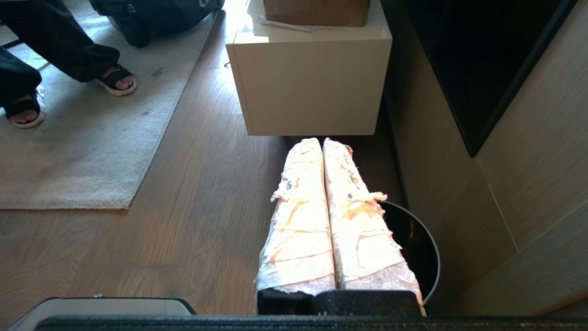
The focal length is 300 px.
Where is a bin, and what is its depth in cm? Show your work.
Location: (415, 238)
Opposite edges: (398, 205), (436, 288)
Span in the image = √((436 − 398)² + (288 − 205)²) = 91 px
Real span ≈ 14.8 cm
Distance = focal length × real span / span in the image = 300 × 14.8 / 91 = 48.8 cm
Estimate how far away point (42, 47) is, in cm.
111.7
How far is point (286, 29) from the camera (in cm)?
71.1
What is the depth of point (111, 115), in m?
1.190
